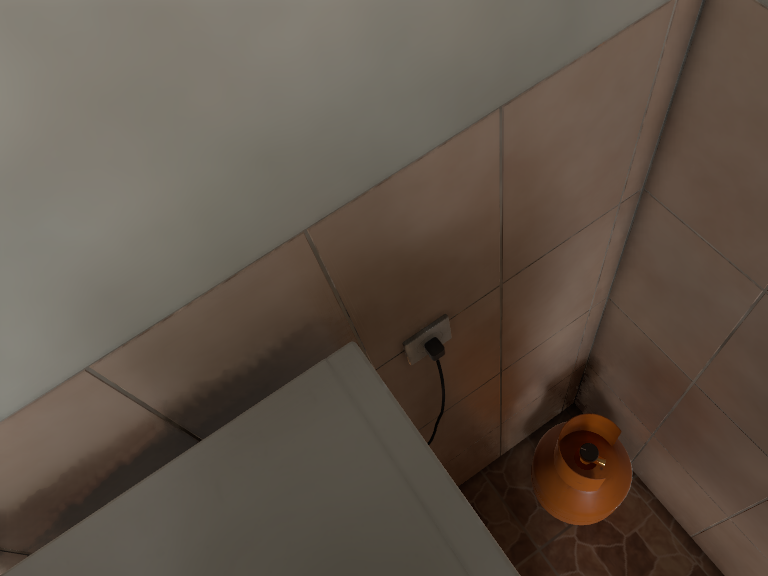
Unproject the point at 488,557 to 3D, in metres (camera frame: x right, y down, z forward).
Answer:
(0.097, 0.251, 0.595)

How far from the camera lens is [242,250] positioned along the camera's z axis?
2.040 feet

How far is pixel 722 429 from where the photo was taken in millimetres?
1323

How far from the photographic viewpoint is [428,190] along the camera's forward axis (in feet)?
2.374

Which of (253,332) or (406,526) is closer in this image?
(406,526)

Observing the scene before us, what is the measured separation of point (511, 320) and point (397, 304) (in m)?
0.378

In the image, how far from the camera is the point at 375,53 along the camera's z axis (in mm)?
535

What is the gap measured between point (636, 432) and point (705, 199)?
38.70 inches

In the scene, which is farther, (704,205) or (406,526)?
(704,205)

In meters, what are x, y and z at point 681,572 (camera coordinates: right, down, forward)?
(0.850, 0.813, 1.823)

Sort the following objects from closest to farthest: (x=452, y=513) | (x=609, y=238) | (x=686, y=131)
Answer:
(x=452, y=513), (x=686, y=131), (x=609, y=238)

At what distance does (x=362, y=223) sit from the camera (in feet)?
2.290

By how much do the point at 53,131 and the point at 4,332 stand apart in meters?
0.198

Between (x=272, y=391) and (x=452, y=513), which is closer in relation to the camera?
(x=452, y=513)

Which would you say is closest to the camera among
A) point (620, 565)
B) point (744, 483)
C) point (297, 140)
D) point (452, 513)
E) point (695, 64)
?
point (297, 140)

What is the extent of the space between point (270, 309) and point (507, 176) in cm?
33.6

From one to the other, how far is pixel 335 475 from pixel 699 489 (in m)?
1.311

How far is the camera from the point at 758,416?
3.857 feet

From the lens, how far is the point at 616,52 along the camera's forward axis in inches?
28.94

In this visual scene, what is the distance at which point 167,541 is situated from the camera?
649 mm

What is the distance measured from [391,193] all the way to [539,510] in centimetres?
156.7

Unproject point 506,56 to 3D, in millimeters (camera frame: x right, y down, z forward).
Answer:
(122, -230, 633)

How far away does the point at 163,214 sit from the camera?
0.532 metres
